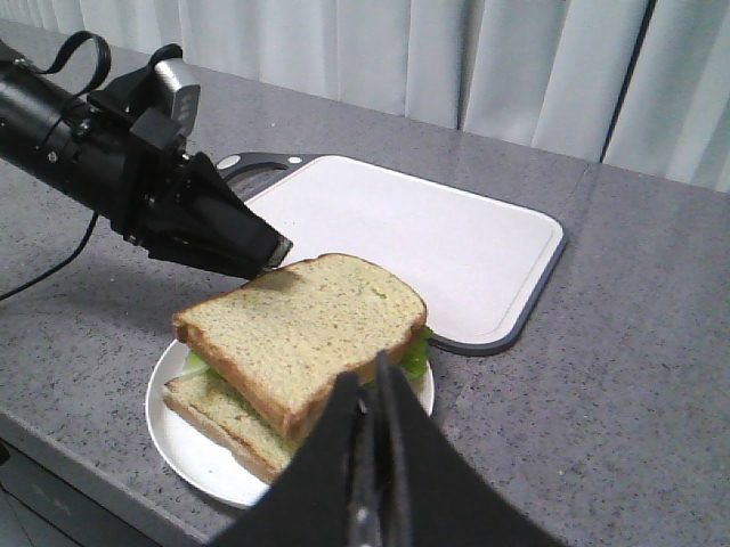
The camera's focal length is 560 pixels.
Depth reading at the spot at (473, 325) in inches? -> 17.4 inches
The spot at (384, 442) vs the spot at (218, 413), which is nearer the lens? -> The spot at (384, 442)
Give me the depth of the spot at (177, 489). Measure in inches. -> 12.7 inches
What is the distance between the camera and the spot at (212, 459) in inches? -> 13.2 inches
